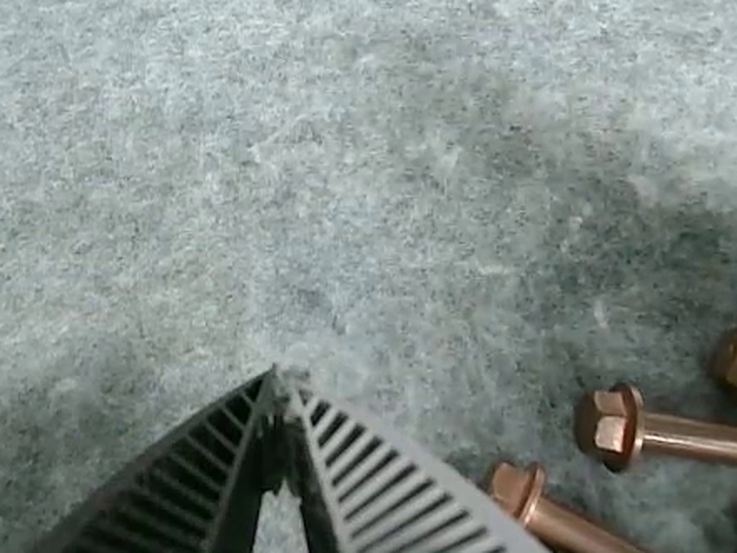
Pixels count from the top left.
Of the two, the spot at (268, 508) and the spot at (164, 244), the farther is the spot at (164, 244).
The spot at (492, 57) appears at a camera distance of nine inches.
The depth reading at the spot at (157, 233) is eight inches.
